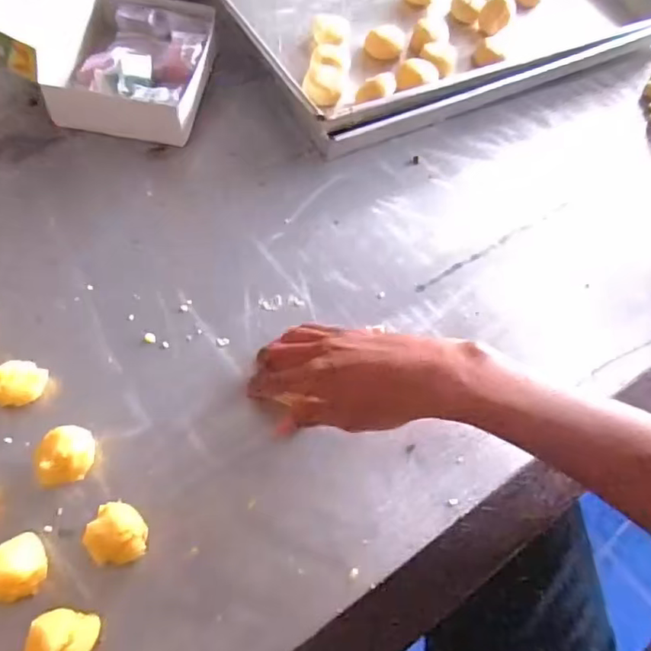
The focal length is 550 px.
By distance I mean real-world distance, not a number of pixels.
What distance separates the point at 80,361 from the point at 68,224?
0.420 ft

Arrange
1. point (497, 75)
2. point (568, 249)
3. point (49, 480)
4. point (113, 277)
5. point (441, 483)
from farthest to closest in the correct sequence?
point (497, 75) → point (568, 249) → point (113, 277) → point (441, 483) → point (49, 480)

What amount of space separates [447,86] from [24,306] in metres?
0.432

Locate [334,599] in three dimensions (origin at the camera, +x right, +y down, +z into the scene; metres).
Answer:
(0.005, 0.162, 0.340)

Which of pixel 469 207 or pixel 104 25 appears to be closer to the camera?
pixel 469 207

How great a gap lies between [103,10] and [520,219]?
0.488 meters

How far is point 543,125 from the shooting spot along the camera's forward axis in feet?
1.895

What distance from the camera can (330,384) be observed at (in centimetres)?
35.4

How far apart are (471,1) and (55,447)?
0.599m

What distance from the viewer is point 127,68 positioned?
0.499 m

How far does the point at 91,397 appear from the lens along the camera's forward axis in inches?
15.21

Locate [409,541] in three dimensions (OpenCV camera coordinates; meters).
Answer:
(0.053, 0.136, 0.360)

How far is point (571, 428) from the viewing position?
32.7cm

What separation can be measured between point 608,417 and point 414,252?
20.4 cm

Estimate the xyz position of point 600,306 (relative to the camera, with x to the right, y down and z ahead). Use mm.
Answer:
(232, -17, 466)

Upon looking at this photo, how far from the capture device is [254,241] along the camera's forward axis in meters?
0.461

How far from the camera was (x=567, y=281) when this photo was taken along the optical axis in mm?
478

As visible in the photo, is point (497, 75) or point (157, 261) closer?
point (157, 261)

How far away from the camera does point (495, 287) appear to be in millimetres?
461

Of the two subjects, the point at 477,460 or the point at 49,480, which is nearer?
the point at 49,480

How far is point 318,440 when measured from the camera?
1.265 ft

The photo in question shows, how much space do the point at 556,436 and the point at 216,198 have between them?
32.7 cm

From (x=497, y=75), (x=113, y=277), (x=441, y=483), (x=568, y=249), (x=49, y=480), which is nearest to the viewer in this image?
(x=49, y=480)
